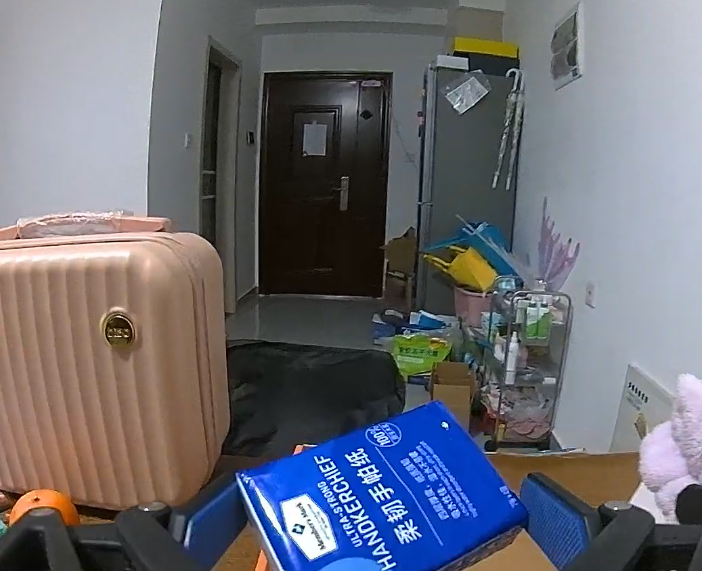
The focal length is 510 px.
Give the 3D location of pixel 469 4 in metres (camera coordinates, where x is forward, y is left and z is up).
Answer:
(3.225, -0.808, 2.083)

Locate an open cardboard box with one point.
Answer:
(580, 480)

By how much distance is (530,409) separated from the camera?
6.518 ft

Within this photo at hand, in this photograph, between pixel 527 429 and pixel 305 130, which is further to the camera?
pixel 305 130

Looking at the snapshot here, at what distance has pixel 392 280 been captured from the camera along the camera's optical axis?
4587 mm

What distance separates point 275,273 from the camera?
488.7cm

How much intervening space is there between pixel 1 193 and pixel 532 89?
10.234ft

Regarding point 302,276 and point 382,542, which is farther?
point 302,276

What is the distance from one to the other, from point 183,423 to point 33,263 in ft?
0.578

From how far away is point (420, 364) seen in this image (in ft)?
8.232

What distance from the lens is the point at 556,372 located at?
1945 millimetres

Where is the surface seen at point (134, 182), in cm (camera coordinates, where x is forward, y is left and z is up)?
(249.5, 115.0, 57.3)

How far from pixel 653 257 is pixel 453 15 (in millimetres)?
2966

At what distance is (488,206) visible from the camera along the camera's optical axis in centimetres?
289.0

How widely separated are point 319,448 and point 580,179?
2003mm

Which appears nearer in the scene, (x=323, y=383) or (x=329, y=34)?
(x=323, y=383)

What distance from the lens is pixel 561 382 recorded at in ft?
6.294

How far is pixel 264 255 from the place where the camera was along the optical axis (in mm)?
4854

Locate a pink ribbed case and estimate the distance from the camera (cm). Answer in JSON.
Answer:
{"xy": [72, 370], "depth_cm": 35.3}
